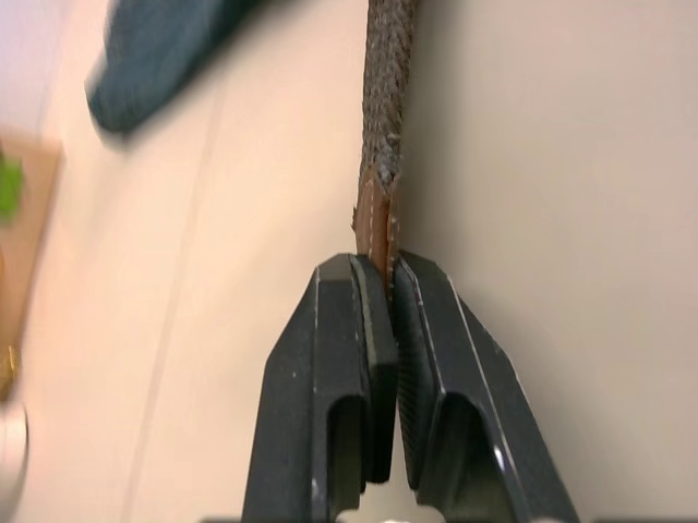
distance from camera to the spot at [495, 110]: 0.099 m
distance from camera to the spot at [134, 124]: 0.281 m
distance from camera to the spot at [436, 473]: 0.065 m
